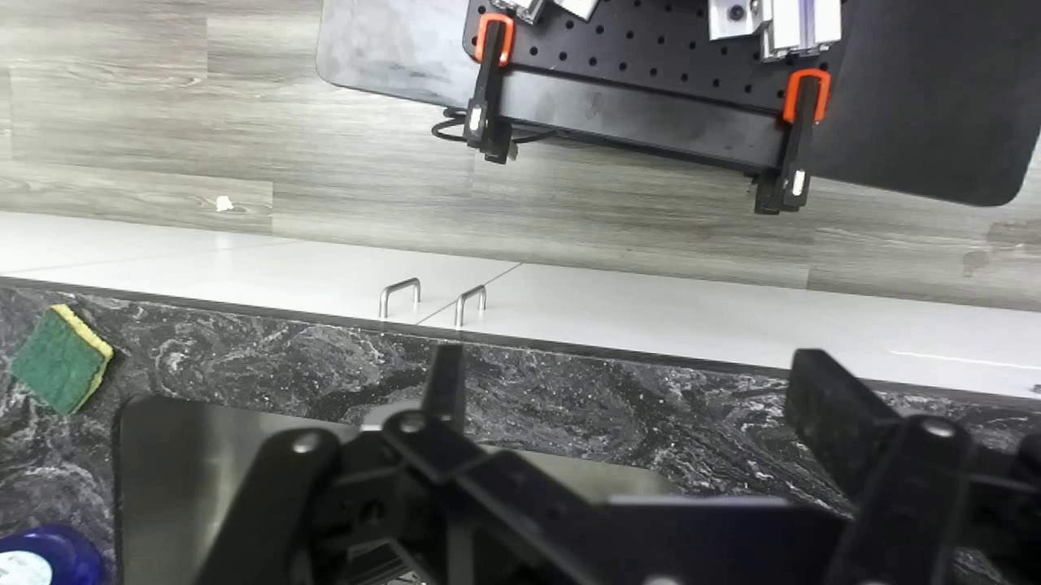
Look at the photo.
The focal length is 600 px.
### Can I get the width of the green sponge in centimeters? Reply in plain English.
About 8.0 centimeters.

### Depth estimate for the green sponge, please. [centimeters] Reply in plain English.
Around 55.6 centimeters.

